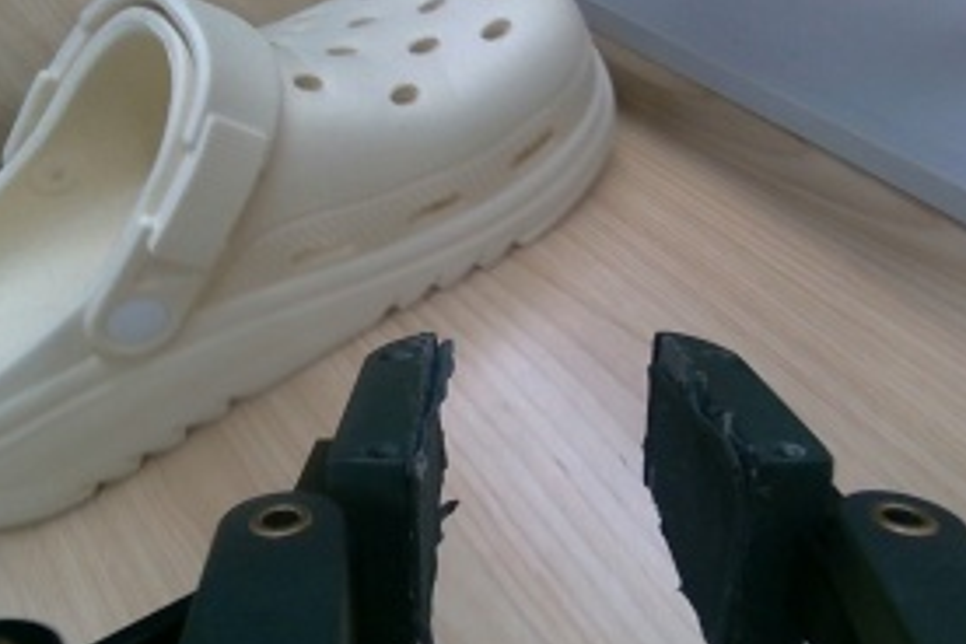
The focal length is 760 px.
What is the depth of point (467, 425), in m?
0.227
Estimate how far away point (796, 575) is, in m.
0.077
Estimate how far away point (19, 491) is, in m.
0.217
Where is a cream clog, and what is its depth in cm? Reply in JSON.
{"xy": [260, 176], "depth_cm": 19.3}
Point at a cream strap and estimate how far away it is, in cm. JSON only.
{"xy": [222, 61], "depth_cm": 18.0}
